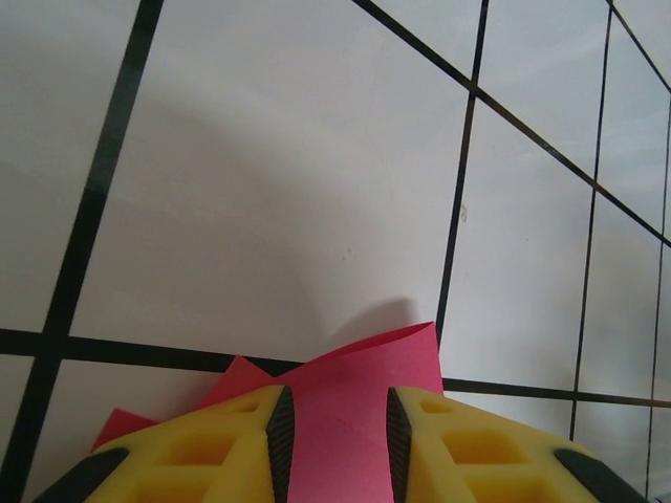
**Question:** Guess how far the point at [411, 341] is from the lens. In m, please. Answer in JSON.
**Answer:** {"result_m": 0.118}

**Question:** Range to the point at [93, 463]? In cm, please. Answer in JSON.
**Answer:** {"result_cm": 6.1}

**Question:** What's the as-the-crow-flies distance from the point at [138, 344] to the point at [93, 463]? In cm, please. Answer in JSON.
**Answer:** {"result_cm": 2.3}

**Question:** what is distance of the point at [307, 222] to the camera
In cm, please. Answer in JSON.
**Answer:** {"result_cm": 10.2}

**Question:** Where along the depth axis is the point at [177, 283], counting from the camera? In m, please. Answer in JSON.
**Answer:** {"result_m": 0.083}

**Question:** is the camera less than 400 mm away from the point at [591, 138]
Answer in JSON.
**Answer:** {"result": true}

